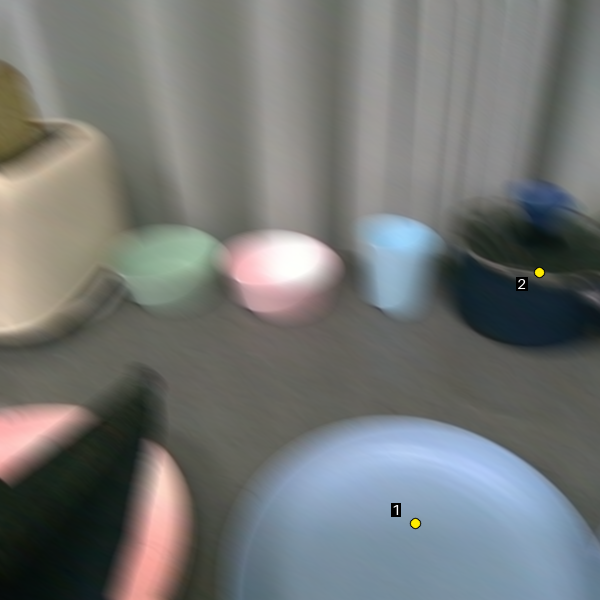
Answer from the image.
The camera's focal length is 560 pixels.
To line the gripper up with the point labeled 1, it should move 44 mm right and 267 mm down.
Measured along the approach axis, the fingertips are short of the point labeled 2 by 358 mm.
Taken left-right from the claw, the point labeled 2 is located 171 mm right.
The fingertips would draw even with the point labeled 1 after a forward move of 164 mm.
